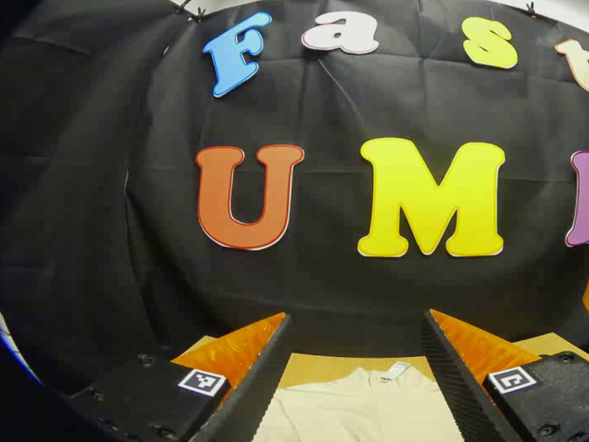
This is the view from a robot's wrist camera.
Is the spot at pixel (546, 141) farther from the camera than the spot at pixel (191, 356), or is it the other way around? the spot at pixel (546, 141)
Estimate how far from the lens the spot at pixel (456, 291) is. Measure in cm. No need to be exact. around 54 centimetres
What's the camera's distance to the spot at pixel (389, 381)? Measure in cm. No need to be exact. around 50 centimetres
